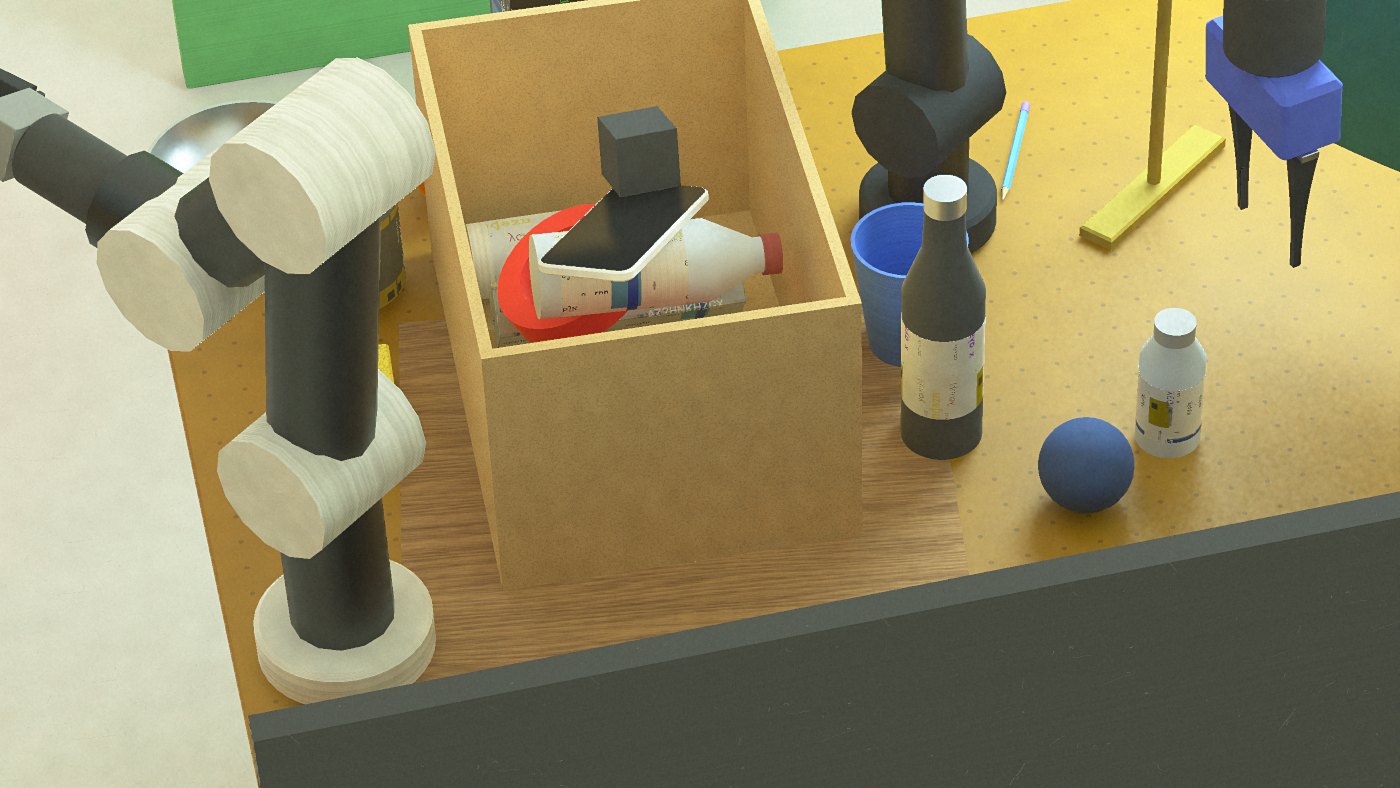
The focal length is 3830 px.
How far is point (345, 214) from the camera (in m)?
2.308
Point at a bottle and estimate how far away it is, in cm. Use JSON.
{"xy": [1170, 386], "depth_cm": 273.8}
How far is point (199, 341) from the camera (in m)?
2.474
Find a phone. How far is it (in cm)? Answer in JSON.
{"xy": [622, 234], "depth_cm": 270.4}
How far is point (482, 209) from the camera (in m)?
2.952
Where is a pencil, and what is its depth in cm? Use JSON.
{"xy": [1015, 149], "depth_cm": 304.3}
